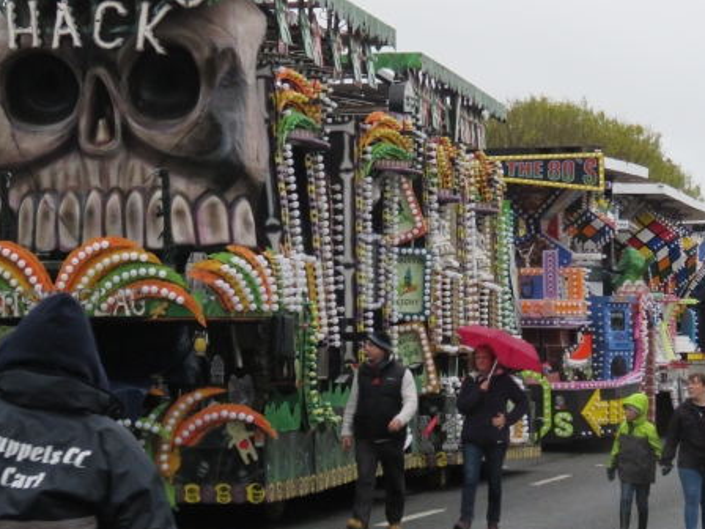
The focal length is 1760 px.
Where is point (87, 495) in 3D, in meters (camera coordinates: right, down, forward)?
(-0.67, 0.58, 4.48)

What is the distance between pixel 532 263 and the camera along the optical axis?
90.1ft

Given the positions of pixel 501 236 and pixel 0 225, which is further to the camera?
pixel 501 236

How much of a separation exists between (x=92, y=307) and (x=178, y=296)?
69 cm

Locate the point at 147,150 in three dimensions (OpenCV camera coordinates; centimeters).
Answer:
(-170, -95, 1468)

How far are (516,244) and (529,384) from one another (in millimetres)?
4626

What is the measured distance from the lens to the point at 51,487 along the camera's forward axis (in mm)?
4456

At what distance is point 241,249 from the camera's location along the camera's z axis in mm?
14166

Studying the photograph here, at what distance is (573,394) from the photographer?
83.9ft

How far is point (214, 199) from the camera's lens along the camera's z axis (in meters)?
14.6

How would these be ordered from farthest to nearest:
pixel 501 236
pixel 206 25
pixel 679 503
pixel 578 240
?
pixel 578 240 > pixel 501 236 > pixel 679 503 > pixel 206 25

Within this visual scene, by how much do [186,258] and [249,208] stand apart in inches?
27.9

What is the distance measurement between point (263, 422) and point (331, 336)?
206 cm

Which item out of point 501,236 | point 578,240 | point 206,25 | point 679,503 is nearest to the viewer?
point 206,25

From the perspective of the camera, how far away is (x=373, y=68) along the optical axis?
57.9ft

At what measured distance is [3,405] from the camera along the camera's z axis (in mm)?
4595

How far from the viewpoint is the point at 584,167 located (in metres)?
27.1

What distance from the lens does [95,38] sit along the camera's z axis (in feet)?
47.6

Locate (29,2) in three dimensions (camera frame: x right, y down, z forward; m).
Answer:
(-2.67, -2.17, 14.63)

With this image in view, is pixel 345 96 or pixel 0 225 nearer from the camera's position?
pixel 0 225

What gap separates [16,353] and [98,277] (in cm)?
913

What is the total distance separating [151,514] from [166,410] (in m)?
10.1

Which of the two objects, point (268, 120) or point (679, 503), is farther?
point (679, 503)
